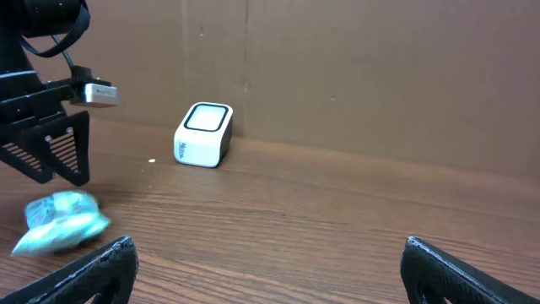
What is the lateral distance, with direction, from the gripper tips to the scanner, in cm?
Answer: left by 11.9 cm
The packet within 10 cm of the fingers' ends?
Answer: nope
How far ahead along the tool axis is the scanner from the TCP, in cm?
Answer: roughly 39.4 cm
